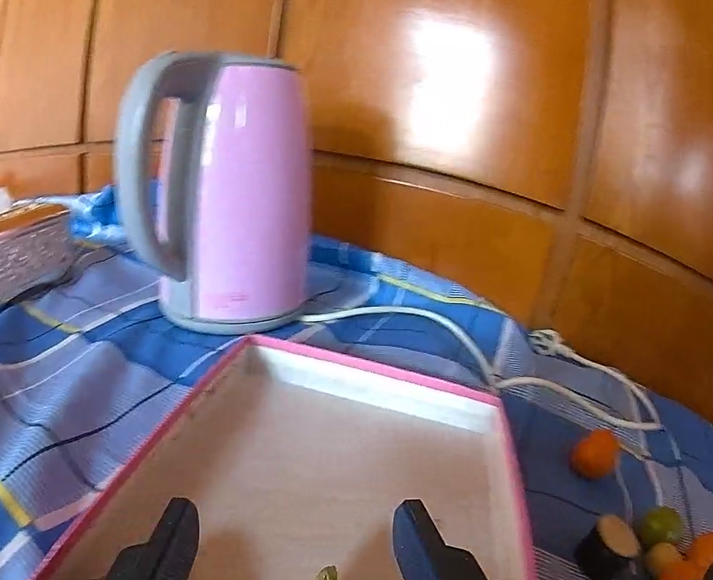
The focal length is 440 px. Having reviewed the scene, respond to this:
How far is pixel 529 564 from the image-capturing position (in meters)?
0.16

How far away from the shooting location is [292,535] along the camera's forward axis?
0.18 meters

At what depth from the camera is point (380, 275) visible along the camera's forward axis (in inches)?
20.76

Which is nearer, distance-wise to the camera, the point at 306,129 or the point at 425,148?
the point at 306,129

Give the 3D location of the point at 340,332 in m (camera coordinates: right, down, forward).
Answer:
(-0.015, 0.041, 0.414)

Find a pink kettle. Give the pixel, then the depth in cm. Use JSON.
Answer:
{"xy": [234, 188], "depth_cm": 33.5}

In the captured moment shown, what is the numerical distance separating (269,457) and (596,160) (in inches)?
18.33

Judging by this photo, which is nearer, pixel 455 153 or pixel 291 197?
pixel 291 197

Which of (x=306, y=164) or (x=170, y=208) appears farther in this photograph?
(x=306, y=164)

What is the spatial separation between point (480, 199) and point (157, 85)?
1.203ft

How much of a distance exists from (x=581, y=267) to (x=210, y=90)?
428 millimetres

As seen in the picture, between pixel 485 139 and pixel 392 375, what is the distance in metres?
0.32

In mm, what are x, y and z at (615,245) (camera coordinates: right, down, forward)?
(309, -70, 457)

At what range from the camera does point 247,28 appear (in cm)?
52.1

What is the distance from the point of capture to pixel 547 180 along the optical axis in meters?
0.47

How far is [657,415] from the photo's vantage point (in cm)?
39.7

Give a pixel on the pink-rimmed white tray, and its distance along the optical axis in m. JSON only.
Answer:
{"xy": [370, 372], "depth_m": 0.304}

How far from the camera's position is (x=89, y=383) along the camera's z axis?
0.26 m

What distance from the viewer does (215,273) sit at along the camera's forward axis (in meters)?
0.35

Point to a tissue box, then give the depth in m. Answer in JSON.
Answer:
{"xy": [0, 252], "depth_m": 0.346}
